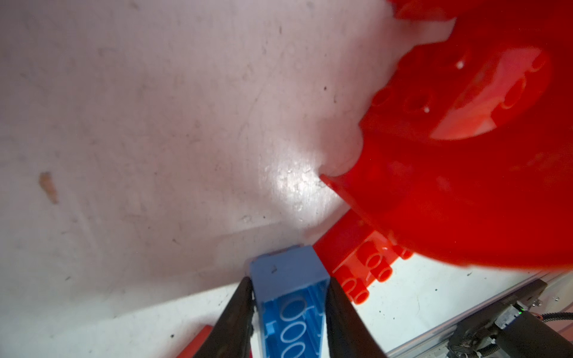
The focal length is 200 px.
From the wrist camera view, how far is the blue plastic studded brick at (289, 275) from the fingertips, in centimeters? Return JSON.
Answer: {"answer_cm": 1.2}
